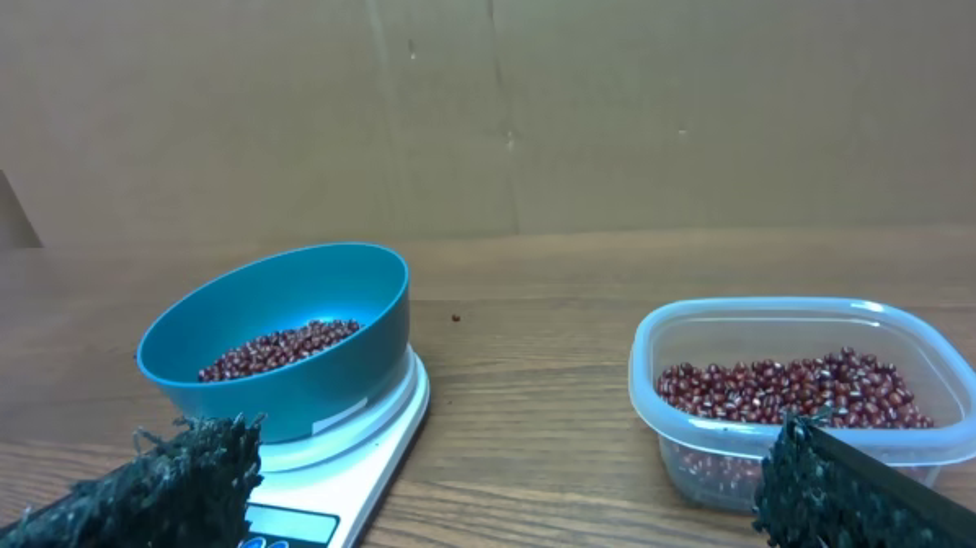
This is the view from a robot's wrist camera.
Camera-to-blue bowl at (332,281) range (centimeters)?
About 42 centimeters
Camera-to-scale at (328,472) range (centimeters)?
About 31 centimeters
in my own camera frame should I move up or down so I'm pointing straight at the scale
Down
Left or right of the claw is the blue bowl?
Left
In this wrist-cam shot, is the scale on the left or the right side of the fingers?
Left
